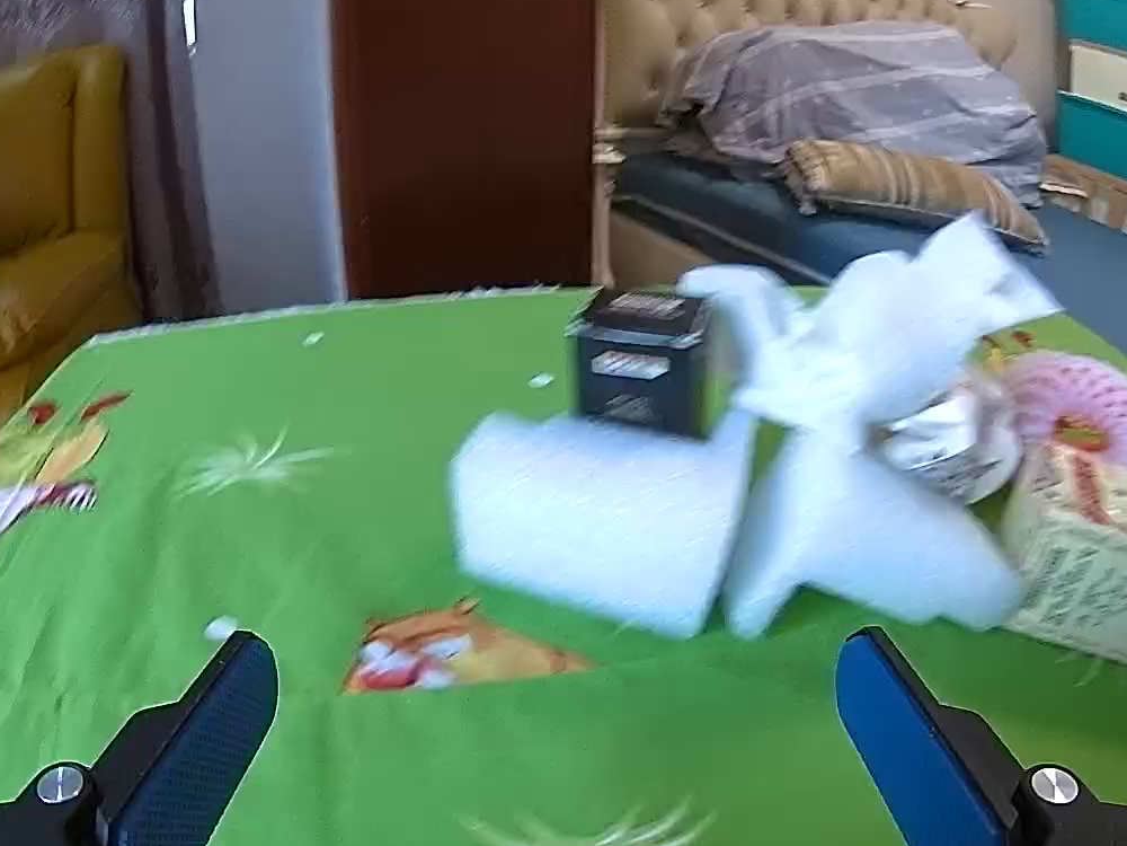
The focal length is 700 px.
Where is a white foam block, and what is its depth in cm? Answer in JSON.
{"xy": [591, 514], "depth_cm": 20.0}
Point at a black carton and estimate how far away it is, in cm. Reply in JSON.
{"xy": [640, 342], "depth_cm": 20.6}
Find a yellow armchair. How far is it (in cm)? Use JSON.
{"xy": [1, 169], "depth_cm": 99.1}
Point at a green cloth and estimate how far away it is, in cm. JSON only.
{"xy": [265, 474], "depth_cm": 29.2}
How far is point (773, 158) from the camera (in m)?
1.459
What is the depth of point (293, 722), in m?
0.185
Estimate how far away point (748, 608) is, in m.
0.204
